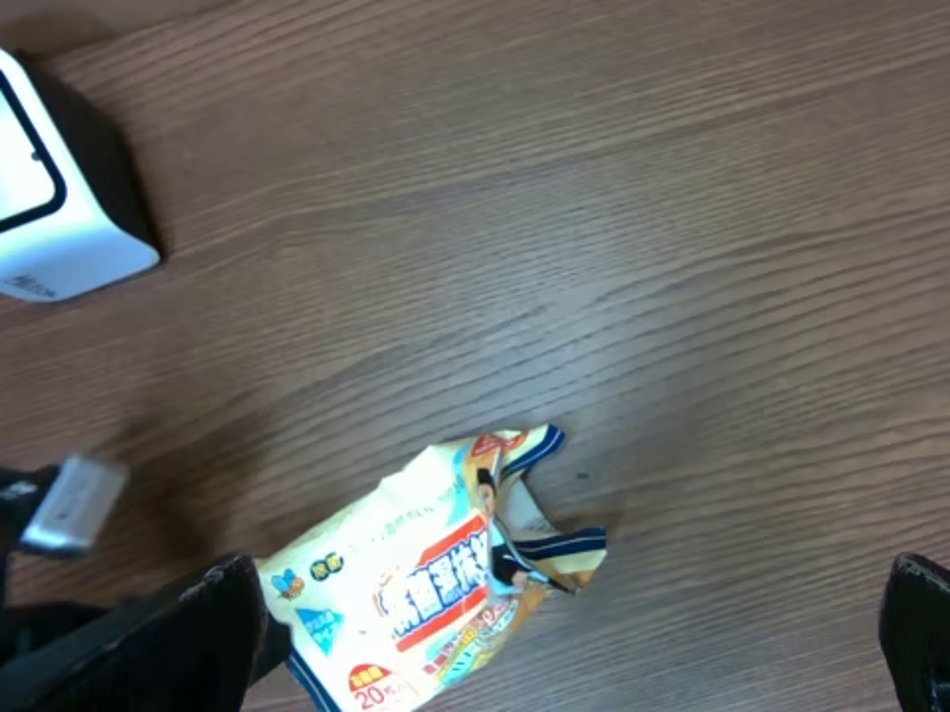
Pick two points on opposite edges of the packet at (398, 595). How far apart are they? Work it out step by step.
Physical span ≈ 16.7 cm
Opposite edges: (291, 669), (534, 503)
Span in pixels = sqrt((534 - 291)^2 + (669 - 503)^2) = 294 px
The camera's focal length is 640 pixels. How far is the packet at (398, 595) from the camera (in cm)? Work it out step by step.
Depth = focal length * physical span / span in pixels = 640 * 16.7 / 294 = 36.4 cm
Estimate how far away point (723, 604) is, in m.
0.386
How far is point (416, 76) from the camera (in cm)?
41.7
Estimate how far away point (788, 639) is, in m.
0.383
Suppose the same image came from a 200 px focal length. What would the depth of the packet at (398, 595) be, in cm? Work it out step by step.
Depth = focal length * physical span / span in pixels = 200 * 16.7 / 294 = 11.4 cm
